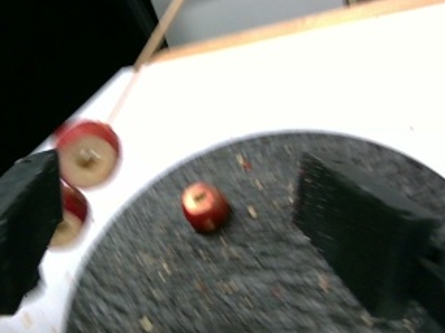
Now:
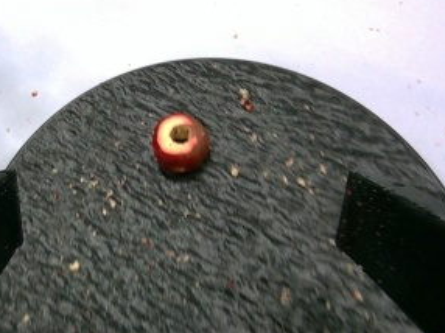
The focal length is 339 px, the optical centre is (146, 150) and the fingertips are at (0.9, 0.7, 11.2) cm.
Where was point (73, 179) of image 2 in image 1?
[136, 262]
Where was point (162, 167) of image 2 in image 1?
[196, 228]
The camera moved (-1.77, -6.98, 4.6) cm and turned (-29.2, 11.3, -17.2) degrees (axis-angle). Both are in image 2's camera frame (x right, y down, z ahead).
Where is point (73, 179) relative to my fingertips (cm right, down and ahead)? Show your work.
In image 1: (136, 262)
Lens distortion: small
Corrected for the turn = (136, 262) rotated by (29.2, -11.3, 17.2) degrees = (62, 69)
Parallax in y = 69 − 179 = -110 px
Pixels from centre = 69 − 150 = -81 px
Depth = (focal length × move down − pixels from centre × move ahead) / parallax = (339 × (-6.98) − (-81) × 4.6) / (-110) = (-2366.22 − (-372.6)) / (-110) = -1993.62 / (-110) = 18.1 cm
Right of the camera = (x − centre x) × depth / focal length = (73 − 146) × 18.1 / 339 = -3.9 cm
Down from the camera = (y − centre y) × depth / focal length = (179 − 150) × 18.1 / 339 = 1.5 cm
From the fingertips = (right, down, depth) − fingertips = (-3.9, 1.5, 18.1) − (0.9, 0.7, 11.2) = (-4.8, 0.8, 6.9) cm
Would the fingertips close on that exact spot? no
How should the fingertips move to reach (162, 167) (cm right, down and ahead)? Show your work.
In image 1: (196, 228)
Lens distortion: small
Corrected for the turn = (196, 228) rotated by (29.2, -11.3, 17.2) degrees = (130, 55)
Parallax in y = 55 − 167 = -112 px
Pixels from centre = 55 − 150 = -95 px
Depth = (focal length × move down − pixels from centre × move ahead) / parallax = (339 × (-6.98) − (-95) × 4.6) / (-112) = (-2366.22 − (-437)) / (-112) = -1929.22 / (-112) = 17.2 cm
Right of the camera = (x − centre x) × depth / focal length = (162 − 146) × 17.2 / 339 = 0.8 cm
Down from the camera = (y − centre y) × depth / focal length = (167 − 150) × 17.2 / 339 = 0.9 cm
From the fingertips = (right, down, depth) − fingertips = (0.8, 0.9, 17.2) − (0.9, 0.7, 11.2) = (-0.1, 0.2, 6.0) cm
Would the fingertips close on that exact spot? no
